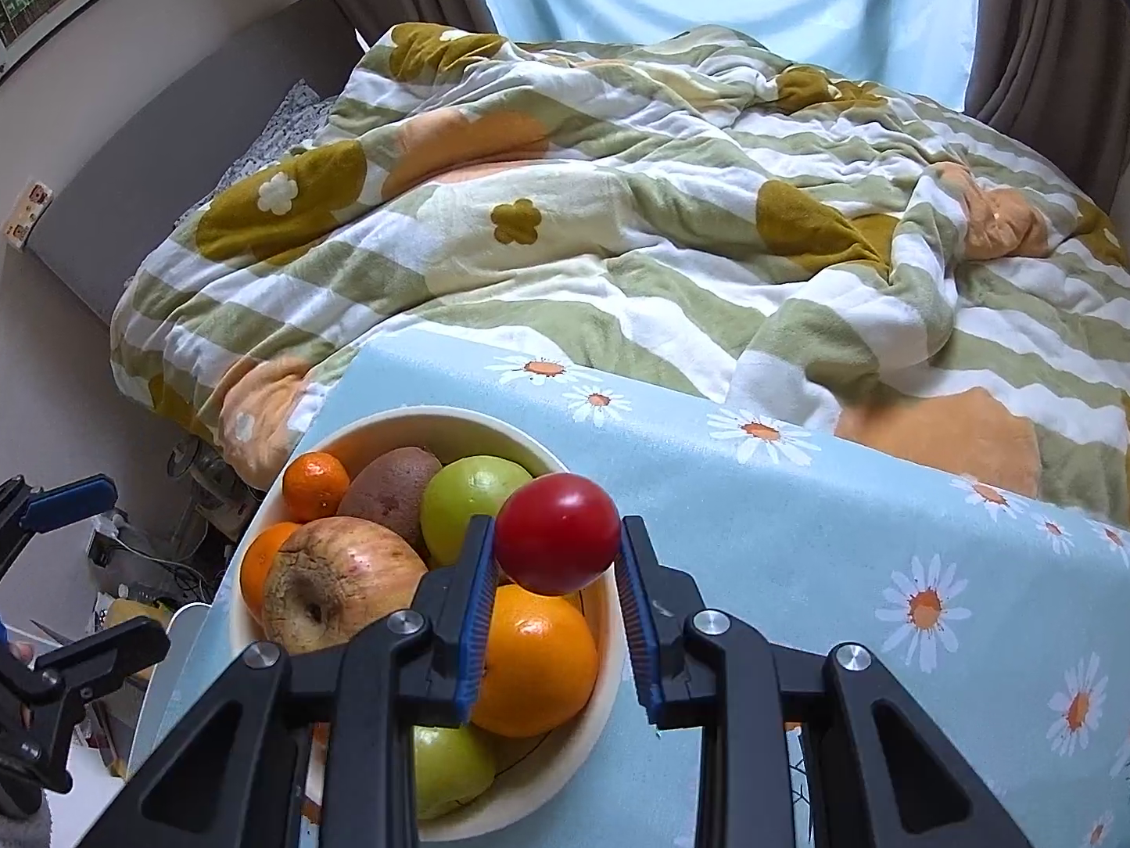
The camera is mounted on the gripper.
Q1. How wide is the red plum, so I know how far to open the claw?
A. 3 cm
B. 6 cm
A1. A

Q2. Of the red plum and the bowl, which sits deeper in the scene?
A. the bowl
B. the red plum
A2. A

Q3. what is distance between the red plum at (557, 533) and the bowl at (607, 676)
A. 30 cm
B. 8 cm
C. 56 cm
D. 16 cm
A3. B

